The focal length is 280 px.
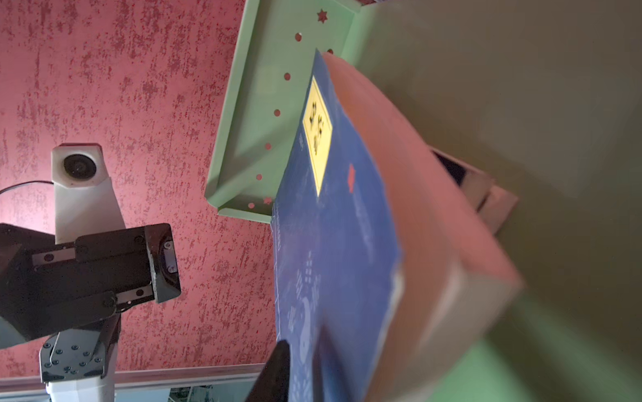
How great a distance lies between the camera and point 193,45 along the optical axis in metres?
0.52

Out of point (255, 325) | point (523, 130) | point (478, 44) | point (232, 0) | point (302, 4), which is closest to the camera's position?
point (523, 130)

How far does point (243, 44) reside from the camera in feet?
0.70

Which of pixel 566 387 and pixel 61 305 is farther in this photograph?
pixel 61 305

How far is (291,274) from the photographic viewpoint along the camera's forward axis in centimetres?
16.4

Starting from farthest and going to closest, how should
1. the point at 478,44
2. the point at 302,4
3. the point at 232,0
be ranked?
the point at 232,0
the point at 302,4
the point at 478,44

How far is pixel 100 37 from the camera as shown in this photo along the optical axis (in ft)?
1.55

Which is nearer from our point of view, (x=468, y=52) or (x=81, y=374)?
(x=468, y=52)

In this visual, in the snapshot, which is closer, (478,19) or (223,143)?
(478,19)

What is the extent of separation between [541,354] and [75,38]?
2.224 feet

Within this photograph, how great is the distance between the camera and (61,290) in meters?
0.23

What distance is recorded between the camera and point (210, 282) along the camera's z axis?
2.346 feet

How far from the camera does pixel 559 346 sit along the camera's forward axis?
0.08 metres

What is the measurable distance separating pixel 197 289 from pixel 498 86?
761 mm

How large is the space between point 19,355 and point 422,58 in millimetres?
957

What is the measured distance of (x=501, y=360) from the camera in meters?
0.09

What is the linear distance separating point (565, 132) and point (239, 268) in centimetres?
73.2

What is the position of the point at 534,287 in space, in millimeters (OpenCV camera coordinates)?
(68, 26, 86)

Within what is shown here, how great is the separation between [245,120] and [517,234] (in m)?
0.21

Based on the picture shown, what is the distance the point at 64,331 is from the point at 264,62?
12.67 inches

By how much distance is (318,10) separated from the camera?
22.6 centimetres

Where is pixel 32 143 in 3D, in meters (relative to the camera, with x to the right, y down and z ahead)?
(-0.511, -0.094, 0.493)

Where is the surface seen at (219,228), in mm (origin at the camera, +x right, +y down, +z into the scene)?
(-247, 61, 671)
